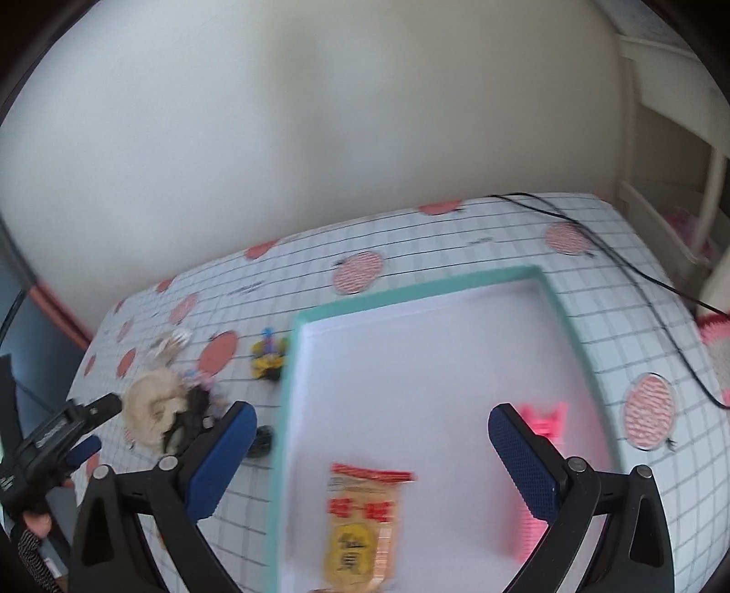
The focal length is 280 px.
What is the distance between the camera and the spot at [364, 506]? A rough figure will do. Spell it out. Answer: one hundred forty-three millimetres
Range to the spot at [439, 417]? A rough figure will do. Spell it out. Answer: one hundred eighty-eight millimetres
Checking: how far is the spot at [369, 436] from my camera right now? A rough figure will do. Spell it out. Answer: one hundred ninety-four millimetres
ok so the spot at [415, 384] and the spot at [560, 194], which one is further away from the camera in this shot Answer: the spot at [560, 194]
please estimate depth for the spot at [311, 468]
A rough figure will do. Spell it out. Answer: one hundred eighty-nine millimetres
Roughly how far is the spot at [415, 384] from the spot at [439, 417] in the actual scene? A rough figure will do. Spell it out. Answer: thirty-three millimetres
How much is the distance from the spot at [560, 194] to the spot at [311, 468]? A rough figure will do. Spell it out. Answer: four hundred fifty-eight millimetres
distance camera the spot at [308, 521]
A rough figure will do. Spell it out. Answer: one hundred sixty-three millimetres
